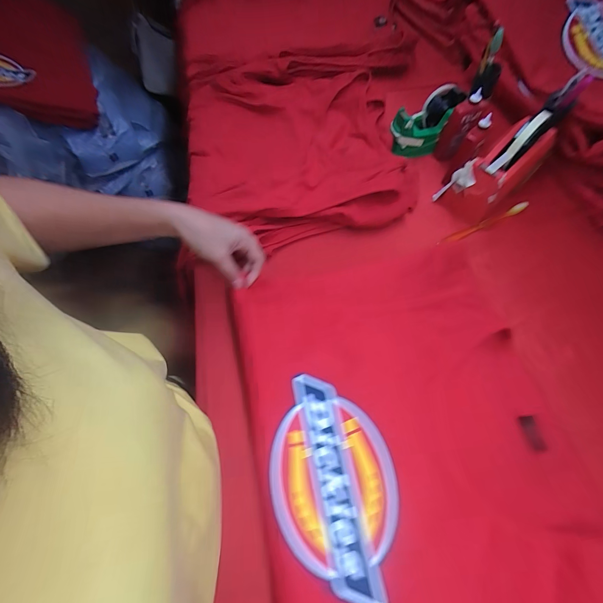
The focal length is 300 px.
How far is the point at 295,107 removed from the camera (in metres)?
0.606

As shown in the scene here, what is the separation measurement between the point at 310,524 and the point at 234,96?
758 mm

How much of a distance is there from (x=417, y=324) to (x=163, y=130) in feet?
3.944

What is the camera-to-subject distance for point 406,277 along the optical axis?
1.480ft

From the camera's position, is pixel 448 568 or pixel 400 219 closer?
pixel 448 568

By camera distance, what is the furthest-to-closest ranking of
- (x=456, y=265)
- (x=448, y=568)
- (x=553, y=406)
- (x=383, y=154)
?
(x=383, y=154)
(x=456, y=265)
(x=553, y=406)
(x=448, y=568)

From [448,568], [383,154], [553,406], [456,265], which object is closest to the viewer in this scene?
[448,568]

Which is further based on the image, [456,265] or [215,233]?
[456,265]

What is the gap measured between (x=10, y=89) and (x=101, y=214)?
1030mm

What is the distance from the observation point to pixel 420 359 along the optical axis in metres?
0.402

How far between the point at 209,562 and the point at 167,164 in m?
1.279

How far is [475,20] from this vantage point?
63.2 centimetres

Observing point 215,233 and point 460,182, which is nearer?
point 215,233

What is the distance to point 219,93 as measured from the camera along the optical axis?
62.4 centimetres

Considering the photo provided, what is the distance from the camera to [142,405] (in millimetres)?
219

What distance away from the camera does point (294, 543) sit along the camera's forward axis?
1.030 ft

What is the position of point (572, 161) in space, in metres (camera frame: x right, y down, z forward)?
(0.469, -0.242, 0.511)

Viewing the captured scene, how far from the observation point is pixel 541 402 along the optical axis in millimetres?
367

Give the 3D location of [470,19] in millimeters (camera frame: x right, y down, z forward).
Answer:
(372, -623, 653)

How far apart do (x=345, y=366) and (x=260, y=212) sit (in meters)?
0.271

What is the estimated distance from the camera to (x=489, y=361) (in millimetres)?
390

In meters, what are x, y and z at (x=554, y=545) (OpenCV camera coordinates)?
(0.267, 0.258, 0.313)

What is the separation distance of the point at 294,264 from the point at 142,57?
1182 mm
